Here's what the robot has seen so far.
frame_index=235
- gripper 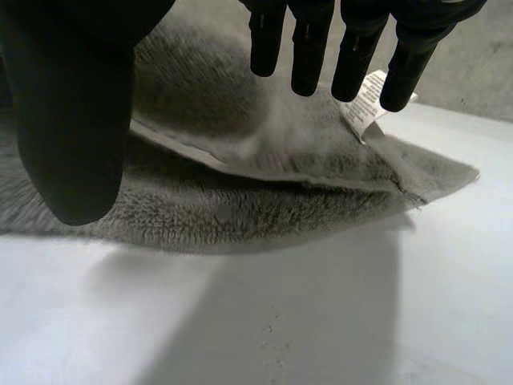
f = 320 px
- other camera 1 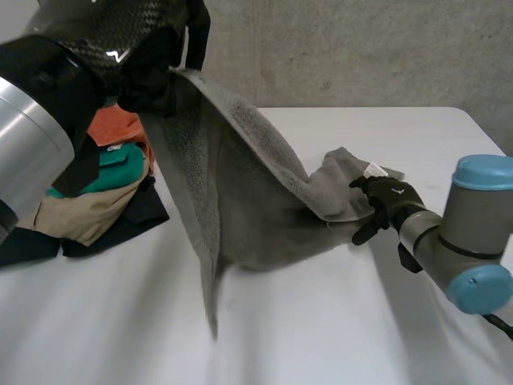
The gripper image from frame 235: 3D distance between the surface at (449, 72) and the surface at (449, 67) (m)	0.008
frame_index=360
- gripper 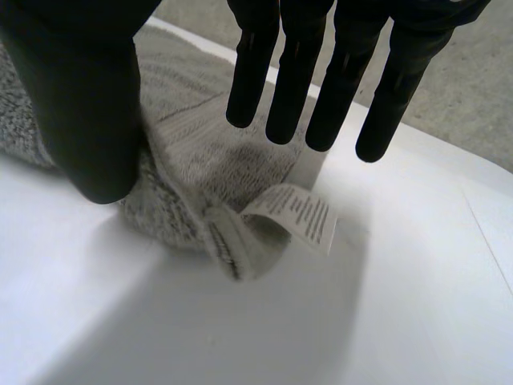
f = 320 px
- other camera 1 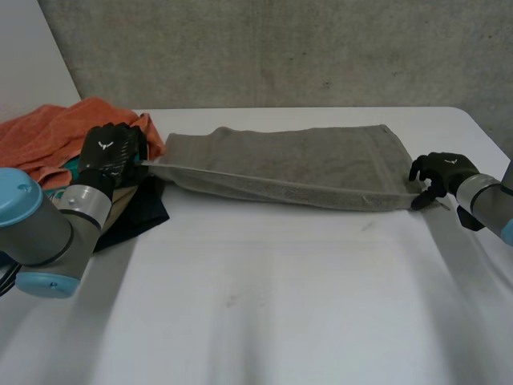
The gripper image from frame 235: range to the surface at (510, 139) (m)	0.465
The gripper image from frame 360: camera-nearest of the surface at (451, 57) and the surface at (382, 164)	surface at (382, 164)
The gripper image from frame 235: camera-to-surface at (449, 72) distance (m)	0.523
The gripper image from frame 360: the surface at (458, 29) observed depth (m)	0.432
